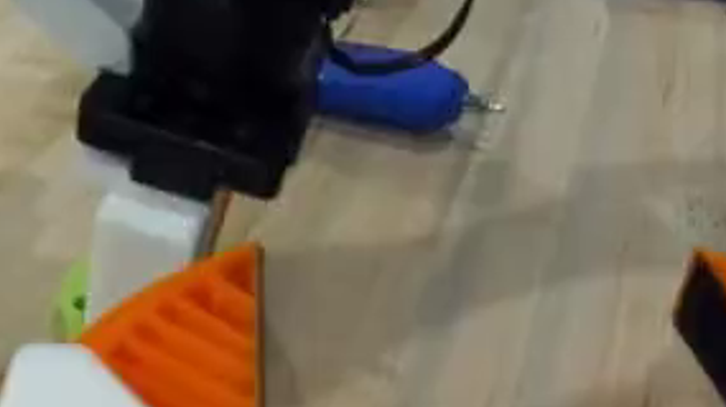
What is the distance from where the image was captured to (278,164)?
273mm

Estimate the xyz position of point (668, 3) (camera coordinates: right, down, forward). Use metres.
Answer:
(0.252, -0.166, 0.815)

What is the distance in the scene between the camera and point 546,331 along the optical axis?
442 mm

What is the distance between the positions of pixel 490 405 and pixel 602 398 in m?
0.050

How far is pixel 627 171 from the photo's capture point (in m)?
0.575

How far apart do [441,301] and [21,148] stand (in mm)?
256

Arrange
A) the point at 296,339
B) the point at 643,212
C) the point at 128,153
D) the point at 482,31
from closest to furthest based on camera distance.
the point at 128,153 < the point at 296,339 < the point at 643,212 < the point at 482,31

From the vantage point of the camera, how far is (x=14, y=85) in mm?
576

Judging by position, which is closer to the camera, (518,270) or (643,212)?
(518,270)

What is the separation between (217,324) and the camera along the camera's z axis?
0.162 meters

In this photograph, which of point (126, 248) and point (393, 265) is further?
point (393, 265)

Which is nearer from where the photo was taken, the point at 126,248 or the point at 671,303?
the point at 126,248

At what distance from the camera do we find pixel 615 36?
2.443ft

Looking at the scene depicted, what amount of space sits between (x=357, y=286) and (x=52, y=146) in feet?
0.668

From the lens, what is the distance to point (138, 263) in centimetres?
30.4

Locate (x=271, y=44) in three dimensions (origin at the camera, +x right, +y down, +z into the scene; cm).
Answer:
(-2.7, -4.7, 27.2)

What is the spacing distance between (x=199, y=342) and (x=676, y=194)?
1.485 ft

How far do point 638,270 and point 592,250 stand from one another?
25 millimetres

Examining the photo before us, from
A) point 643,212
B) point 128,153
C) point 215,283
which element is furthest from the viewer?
point 643,212

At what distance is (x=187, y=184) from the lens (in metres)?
0.279

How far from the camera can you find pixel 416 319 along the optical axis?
1.432 ft

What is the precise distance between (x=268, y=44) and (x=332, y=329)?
18.4cm

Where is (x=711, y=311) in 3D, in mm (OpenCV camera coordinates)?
(69, 22, 193)
